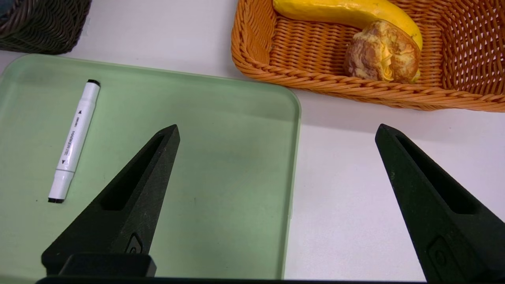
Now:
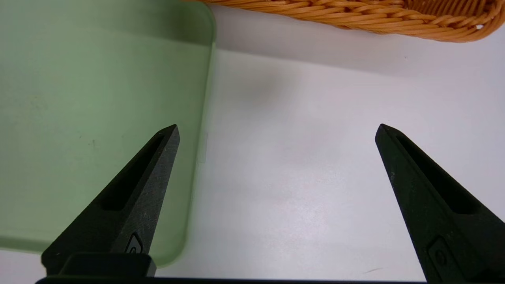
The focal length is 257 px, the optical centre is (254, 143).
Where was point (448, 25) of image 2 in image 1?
[492, 100]
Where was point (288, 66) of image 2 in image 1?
[356, 136]
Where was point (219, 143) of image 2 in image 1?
[303, 201]
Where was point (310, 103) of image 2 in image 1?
[378, 166]
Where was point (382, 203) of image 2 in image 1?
hidden
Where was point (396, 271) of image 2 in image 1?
out of view
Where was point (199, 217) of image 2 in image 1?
[287, 273]
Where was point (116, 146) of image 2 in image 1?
[214, 203]
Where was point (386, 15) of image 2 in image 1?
[447, 95]
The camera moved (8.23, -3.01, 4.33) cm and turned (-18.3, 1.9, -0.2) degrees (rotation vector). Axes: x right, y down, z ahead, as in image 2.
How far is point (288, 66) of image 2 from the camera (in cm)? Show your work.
Match in image 1: (356, 136)
Lens distortion: small
Corrected for the turn = (356, 136) rotated by (18.3, -1.9, 0.2) degrees = (352, 51)
Shift in x = 352 - 288 = 64 px
Pixels from centre = 352 - 254 = 98 px
Depth = (focal length * move right - pixels from centre * move ahead) / shift = (257 * 8.23 - 98 * 4.33) / 64 = (2115.11 - 424.34) / 64 = 1690.77 / 64 = 26.4 cm
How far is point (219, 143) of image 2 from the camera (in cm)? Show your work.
Match in image 1: (303, 201)
Lens distortion: small
Corrected for the turn = (303, 201) rotated by (18.3, -1.9, 0.2) degrees = (293, 118)
Shift in x = 293 - 219 = 74 px
Pixels from centre = 293 - 254 = 39 px
Depth = (focal length * move right - pixels from centre * move ahead) / shift = (257 * 8.23 - 39 * 4.33) / 74 = (2115.11 - 168.87) / 74 = 1946.24 / 74 = 26.3 cm
